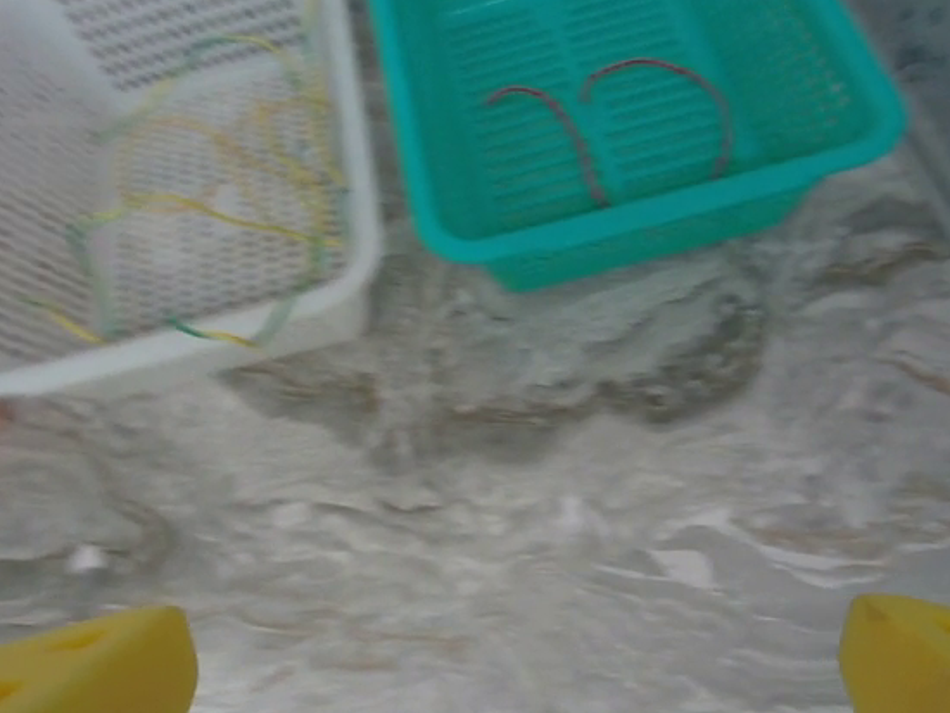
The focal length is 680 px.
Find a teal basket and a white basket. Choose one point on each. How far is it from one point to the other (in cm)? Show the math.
Teal basket: pixel (501, 195), depth ≈ 48.3 cm
White basket: pixel (71, 45), depth ≈ 50.4 cm
Difference in the image plane ≈ 34.7 cm
Depth difference = 50.4 - 48.3 = 2.1 cm
Distance = √(difference in the image plane² + depth difference²) = √(34.7² + 2.1²) = 34.8 cm
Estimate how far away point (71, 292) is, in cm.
46.3
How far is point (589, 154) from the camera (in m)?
0.488
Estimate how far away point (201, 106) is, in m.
0.552
